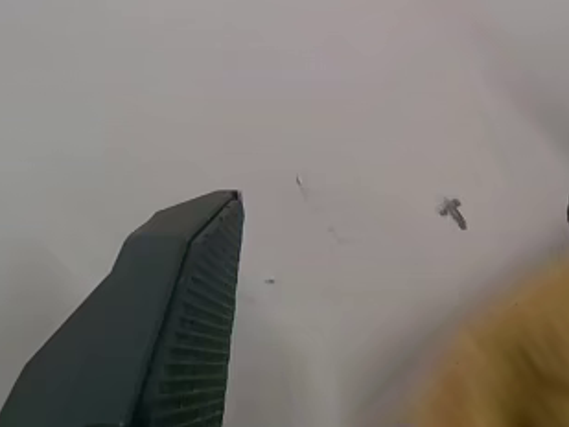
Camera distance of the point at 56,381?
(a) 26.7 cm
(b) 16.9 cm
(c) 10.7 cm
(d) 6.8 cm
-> (d) 6.8 cm
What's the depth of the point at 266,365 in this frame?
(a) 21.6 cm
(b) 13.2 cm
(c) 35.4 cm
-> (b) 13.2 cm
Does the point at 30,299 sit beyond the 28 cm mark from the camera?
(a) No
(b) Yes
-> (a) No
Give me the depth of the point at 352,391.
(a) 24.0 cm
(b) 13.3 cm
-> (b) 13.3 cm
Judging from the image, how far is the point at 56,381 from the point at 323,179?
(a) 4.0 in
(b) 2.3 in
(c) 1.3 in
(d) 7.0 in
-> (a) 4.0 in
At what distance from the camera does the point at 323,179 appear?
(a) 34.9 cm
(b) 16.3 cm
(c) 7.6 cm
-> (b) 16.3 cm
